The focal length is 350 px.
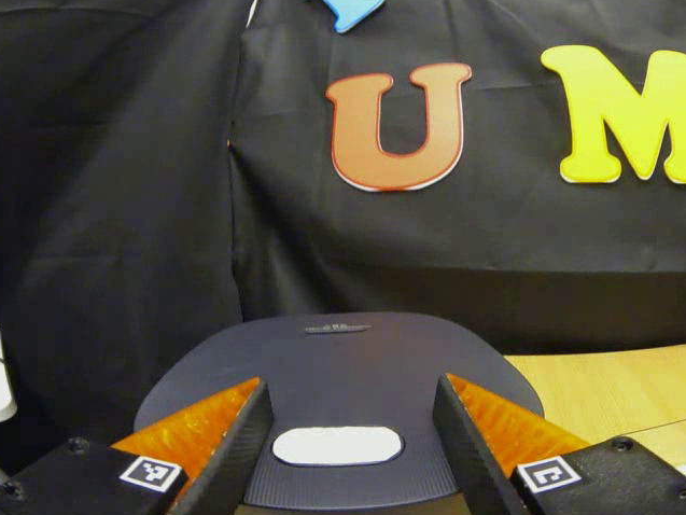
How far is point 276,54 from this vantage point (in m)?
0.725

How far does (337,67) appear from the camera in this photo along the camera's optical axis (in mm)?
664

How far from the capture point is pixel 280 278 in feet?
2.567

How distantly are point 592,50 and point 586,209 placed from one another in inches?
13.22

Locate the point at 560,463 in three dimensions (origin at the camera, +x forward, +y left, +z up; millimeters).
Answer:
(63, -58, -65)

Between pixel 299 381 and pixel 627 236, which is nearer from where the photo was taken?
pixel 299 381

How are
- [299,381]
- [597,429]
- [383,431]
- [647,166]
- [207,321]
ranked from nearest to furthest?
[383,431]
[299,381]
[597,429]
[647,166]
[207,321]

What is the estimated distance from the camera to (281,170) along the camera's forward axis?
28.04 inches

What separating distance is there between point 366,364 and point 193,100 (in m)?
0.824

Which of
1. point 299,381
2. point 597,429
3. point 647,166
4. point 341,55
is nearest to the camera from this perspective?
point 299,381

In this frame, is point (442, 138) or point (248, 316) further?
point (248, 316)

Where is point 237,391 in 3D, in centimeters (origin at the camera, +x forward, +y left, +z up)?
(14.0, 4.9, -6.9)

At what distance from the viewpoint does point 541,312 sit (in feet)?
1.688

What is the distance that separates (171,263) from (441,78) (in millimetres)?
731

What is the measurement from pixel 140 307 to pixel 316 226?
463 millimetres

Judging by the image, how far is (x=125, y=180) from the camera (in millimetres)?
651

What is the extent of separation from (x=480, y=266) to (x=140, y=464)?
56.0 centimetres

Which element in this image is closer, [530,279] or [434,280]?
[530,279]

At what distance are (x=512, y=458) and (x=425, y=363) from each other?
0.372ft

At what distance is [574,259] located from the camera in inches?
18.31

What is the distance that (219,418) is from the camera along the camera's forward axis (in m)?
0.114

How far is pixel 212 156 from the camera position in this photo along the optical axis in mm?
753

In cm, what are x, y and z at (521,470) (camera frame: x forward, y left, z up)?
(6.6, -4.7, -6.6)
